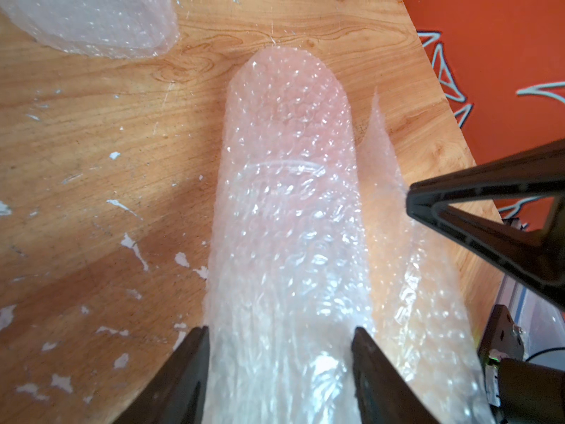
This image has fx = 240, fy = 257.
How far up or down in the gripper frame must the TCP shift to be aligned with the bubble wrap at (113,28)? (Unit: centimetres)
Answer:
up by 11.3
Work out how far left or right the bubble wrap at (113,28) is from the claw. (Unit: centimetres)
Answer:
left by 10.2
how far ahead along the gripper direction is the bubble wrap at (113,28)
(Unit: centimetres) Just the number.
Answer:
11.2
